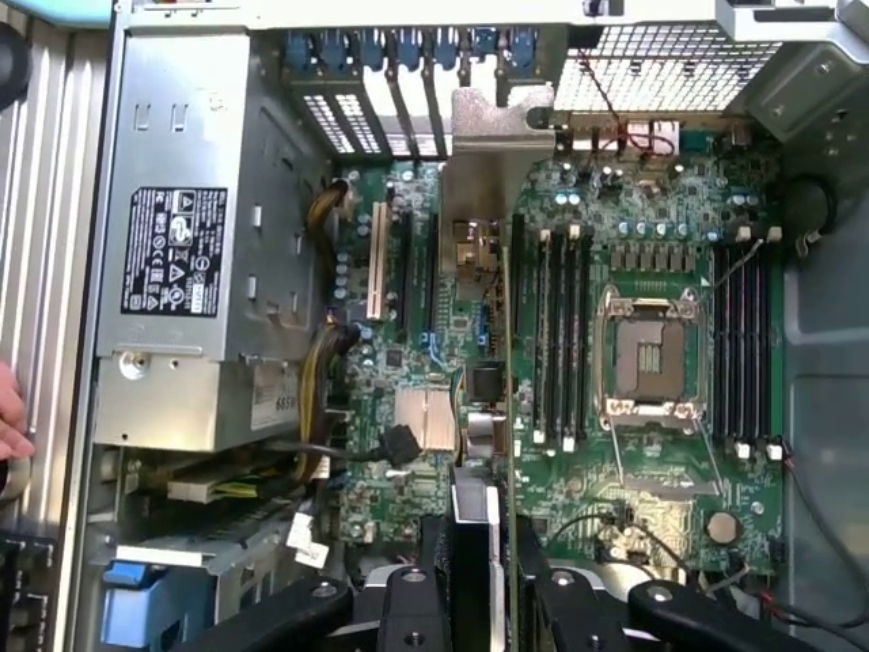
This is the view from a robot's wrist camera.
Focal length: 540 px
Ignore everything else; how wide is the CPU socket? I need it in centimeters. Roughly is fine.

8 centimetres.

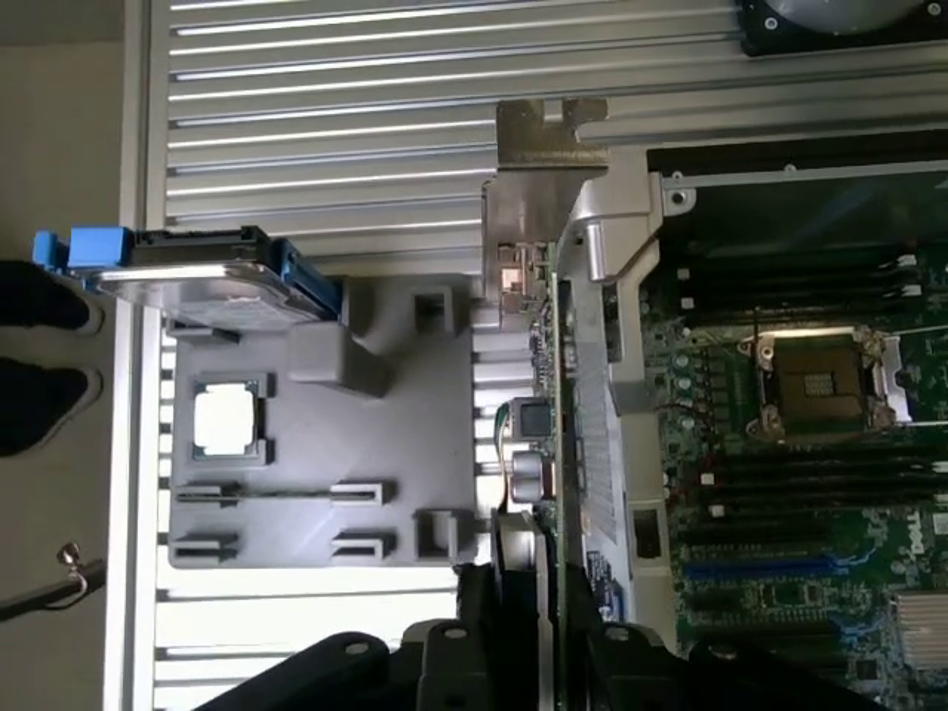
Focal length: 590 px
Ignore everything else; how wide is the processor socket @ (827, 385)? I need it in centimeters. Roughly is fine.

9 centimetres.

